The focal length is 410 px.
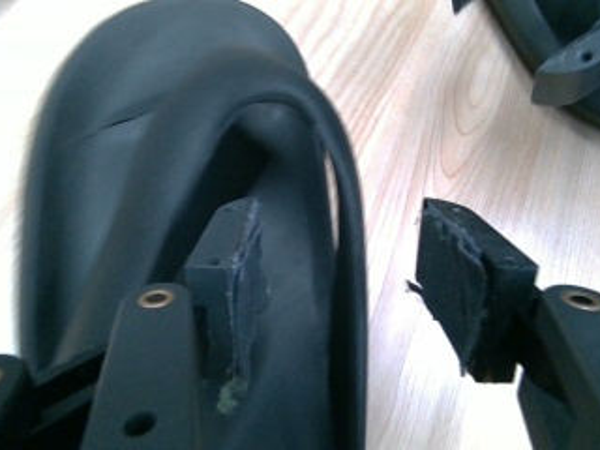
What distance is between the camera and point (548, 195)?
0.22m

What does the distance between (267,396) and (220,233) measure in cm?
8.2

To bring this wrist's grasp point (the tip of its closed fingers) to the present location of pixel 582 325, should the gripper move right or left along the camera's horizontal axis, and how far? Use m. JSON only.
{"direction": "right", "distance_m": 0.034}

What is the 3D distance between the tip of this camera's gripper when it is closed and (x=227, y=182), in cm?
6.6

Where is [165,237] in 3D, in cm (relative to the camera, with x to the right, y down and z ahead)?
(-3.3, 0.3, 9.9)

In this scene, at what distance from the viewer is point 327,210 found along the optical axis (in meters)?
0.17

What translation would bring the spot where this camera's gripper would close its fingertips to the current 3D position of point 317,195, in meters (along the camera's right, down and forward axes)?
(-0.002, -0.014, 0.060)

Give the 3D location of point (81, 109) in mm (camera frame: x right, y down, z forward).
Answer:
(-86, -45, 159)

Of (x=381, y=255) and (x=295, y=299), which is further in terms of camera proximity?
(x=381, y=255)

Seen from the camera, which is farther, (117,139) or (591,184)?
(591,184)

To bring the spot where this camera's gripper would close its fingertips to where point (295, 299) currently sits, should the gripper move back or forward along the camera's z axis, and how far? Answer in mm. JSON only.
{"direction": "forward", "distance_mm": 50}

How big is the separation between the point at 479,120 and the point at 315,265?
13.3cm

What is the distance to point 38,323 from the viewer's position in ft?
0.44

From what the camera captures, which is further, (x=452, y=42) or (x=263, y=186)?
(x=452, y=42)

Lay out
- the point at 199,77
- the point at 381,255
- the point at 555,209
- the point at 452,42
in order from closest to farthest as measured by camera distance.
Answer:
the point at 199,77, the point at 381,255, the point at 555,209, the point at 452,42

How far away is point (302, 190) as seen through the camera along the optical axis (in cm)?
17.0

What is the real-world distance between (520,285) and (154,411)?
0.204 ft

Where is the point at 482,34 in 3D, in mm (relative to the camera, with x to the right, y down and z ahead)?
(113, -117, 249)

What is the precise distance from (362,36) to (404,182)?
0.289 feet

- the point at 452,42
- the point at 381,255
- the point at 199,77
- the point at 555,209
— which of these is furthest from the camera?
the point at 452,42

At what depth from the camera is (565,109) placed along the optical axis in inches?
9.72

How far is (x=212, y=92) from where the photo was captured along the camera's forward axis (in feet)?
0.34

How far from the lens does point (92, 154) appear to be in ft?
0.51

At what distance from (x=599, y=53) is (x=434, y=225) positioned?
0.07 metres

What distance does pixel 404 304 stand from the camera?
0.18m

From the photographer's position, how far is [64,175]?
0.15 meters
